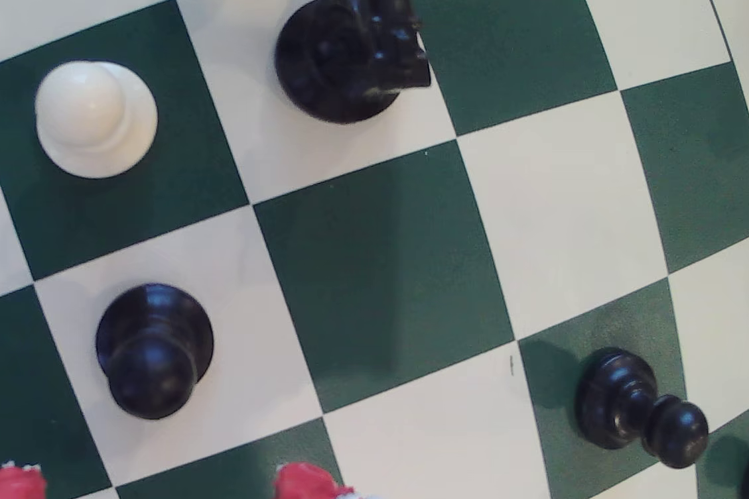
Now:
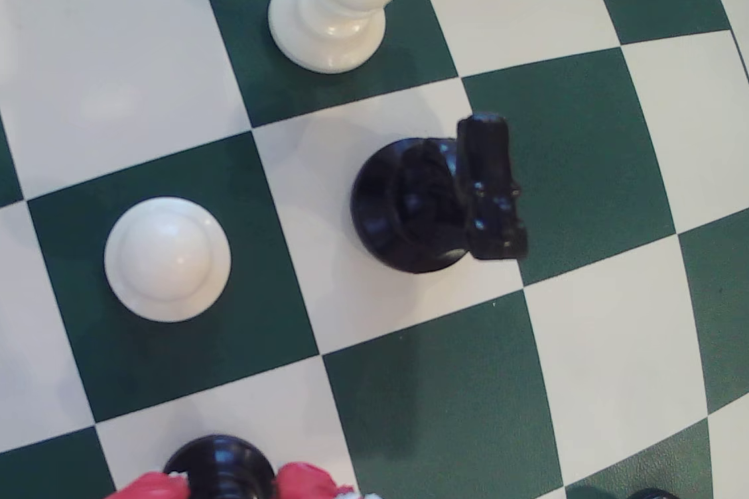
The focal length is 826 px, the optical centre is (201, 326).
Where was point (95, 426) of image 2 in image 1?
[33, 284]
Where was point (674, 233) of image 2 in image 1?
[615, 90]
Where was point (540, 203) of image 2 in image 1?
[469, 56]
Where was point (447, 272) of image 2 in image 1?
[375, 121]
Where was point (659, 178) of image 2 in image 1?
[595, 36]
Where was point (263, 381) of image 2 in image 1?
[196, 233]
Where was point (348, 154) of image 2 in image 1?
[270, 14]
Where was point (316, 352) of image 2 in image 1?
[246, 202]
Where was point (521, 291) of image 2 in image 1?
[454, 141]
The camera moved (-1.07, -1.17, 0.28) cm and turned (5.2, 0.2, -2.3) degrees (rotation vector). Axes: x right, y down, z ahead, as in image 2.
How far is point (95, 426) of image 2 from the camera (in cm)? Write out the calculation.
In image 1: (33, 284)
Lens distortion: small
Corrected for the turn = (33, 284) rotated by (-5.2, -0.2, 2.3) degrees = (30, 352)
Shift in y = 352 - 426 = -74 px
Pixels from centre = 352 - 326 = 26 px
Depth = (focal length * move down - pixels from centre * move ahead) / shift = (826 * (-1.17) - 26 * 0.28) / (-74) = (-966.42 - 7.28) / (-74) = -973.7 / (-74) = 13.2 cm
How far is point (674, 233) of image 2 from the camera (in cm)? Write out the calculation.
In image 1: (615, 90)
Lens distortion: too large to triangulate
Estimated depth ~ 12.9 cm
